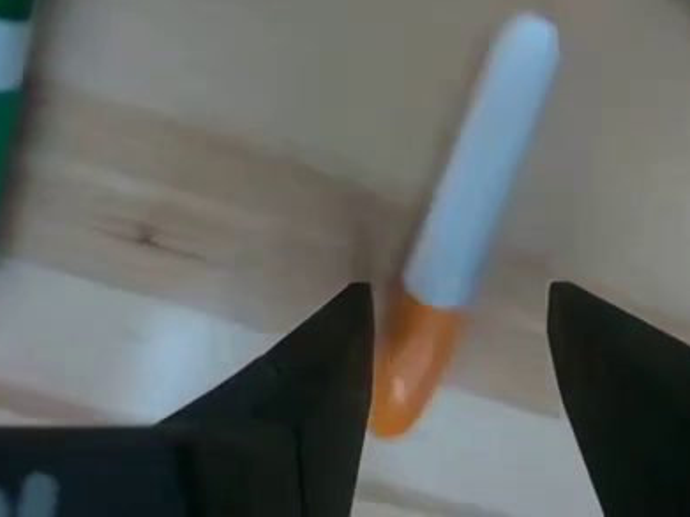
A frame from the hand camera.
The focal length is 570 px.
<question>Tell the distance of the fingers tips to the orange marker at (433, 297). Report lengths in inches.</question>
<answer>0.3 in</answer>
